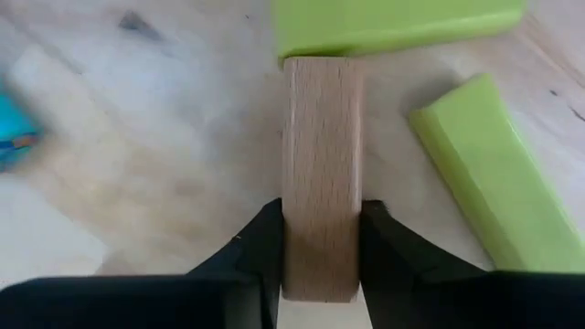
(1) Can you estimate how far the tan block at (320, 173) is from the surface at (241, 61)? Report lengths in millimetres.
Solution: About 48 mm.
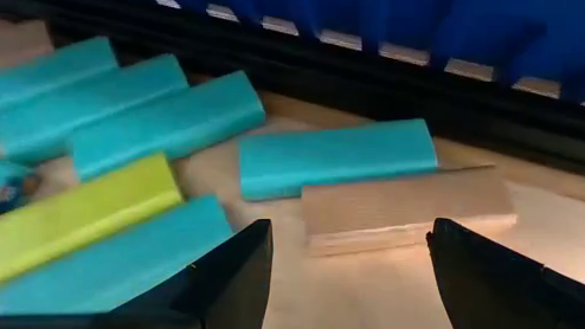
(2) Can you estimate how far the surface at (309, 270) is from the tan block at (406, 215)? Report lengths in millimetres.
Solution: About 38 mm.
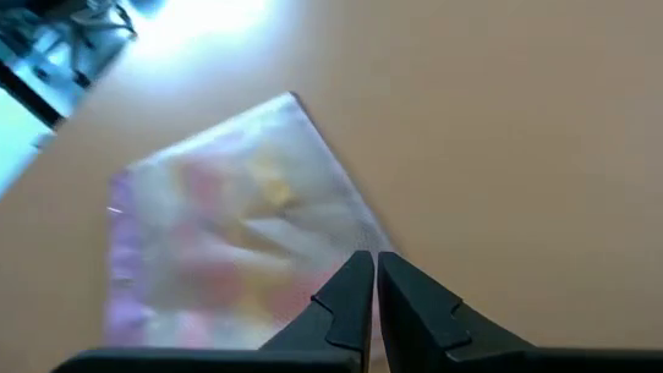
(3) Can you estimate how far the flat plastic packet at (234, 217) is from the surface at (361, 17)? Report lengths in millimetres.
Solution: About 337 mm.
